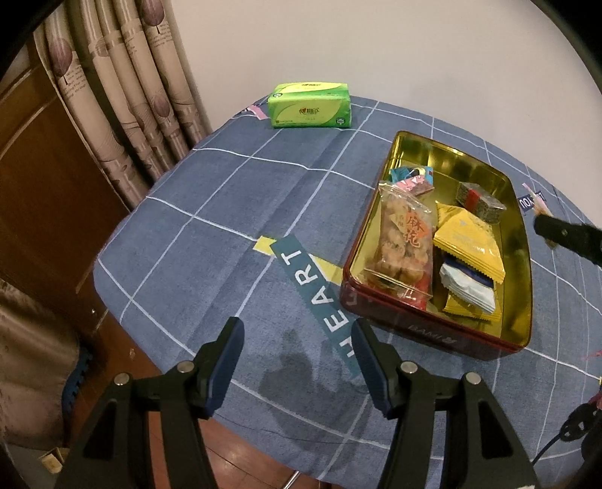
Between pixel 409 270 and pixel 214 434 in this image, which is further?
pixel 214 434

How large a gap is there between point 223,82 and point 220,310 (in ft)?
2.290

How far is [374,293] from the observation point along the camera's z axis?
5.71 inches

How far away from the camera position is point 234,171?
298mm

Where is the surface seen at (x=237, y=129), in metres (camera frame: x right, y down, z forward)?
(-0.111, -0.241, 0.368)

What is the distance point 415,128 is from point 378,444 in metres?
0.463

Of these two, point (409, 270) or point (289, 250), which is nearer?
point (409, 270)

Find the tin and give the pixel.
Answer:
[521, 241]

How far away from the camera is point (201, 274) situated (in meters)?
0.217

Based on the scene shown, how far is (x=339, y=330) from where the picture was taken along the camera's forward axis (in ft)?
0.585

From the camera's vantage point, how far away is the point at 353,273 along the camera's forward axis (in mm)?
155

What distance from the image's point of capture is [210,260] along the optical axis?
22.4 cm

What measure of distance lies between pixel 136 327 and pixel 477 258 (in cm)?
32.2

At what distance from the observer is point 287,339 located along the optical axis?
0.583 feet

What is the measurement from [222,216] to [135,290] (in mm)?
135

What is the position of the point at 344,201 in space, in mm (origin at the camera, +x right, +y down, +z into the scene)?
(52, -65, 247)

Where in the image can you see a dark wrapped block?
[480,201]

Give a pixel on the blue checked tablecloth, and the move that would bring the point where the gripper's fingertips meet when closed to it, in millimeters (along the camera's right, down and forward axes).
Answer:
[226, 211], offset (-83, -91, 127)

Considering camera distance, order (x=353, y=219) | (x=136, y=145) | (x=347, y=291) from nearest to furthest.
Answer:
1. (x=347, y=291)
2. (x=353, y=219)
3. (x=136, y=145)

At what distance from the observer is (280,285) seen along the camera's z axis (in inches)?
7.95

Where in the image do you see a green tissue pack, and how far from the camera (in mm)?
[310,105], 307 mm
